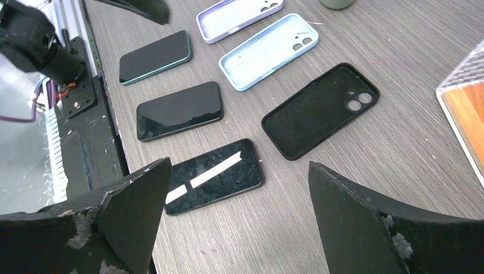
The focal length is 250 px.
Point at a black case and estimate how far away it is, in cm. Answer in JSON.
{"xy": [319, 109], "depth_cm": 33.7}
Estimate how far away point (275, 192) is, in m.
0.319
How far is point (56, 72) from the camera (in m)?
0.444
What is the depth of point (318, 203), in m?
0.128
